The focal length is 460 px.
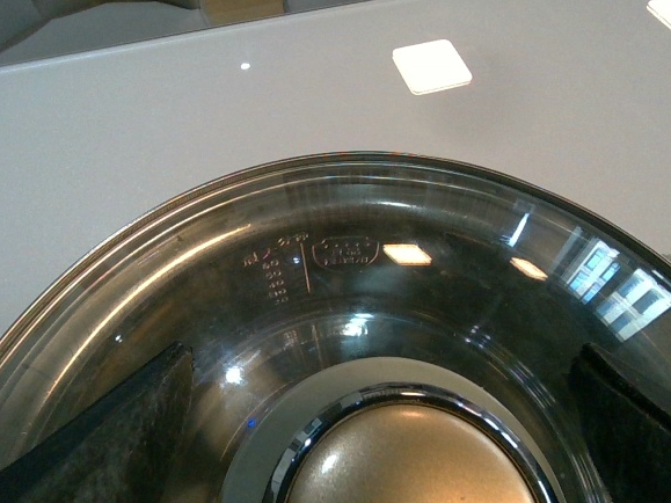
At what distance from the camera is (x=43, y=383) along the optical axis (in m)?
0.137

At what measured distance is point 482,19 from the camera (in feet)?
1.548

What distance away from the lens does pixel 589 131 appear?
1.265 ft

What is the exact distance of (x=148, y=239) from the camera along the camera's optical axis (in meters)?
0.157

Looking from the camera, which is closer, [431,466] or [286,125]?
[431,466]

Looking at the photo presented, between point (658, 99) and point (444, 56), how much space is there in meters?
0.191

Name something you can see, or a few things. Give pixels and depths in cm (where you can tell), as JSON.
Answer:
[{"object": "lid knob", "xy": [413, 475], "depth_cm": 7.0}, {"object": "glass lid", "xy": [314, 265]}]

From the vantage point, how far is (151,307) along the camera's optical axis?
15.7cm

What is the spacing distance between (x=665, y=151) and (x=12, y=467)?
45.1 centimetres

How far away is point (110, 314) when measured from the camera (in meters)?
0.149

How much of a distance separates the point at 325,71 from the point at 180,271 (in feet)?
1.070

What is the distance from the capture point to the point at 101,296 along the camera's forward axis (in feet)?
0.486

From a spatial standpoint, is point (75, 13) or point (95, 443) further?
point (75, 13)

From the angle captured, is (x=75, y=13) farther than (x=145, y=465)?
Yes

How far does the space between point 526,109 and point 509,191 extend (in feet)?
0.876

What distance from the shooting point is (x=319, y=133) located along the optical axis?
15.36 inches

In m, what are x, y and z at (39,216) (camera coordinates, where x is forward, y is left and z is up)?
(0.353, 0.226, 0.027)

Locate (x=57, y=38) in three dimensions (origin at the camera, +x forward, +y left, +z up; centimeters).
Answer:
(97.3, 58.4, 44.6)
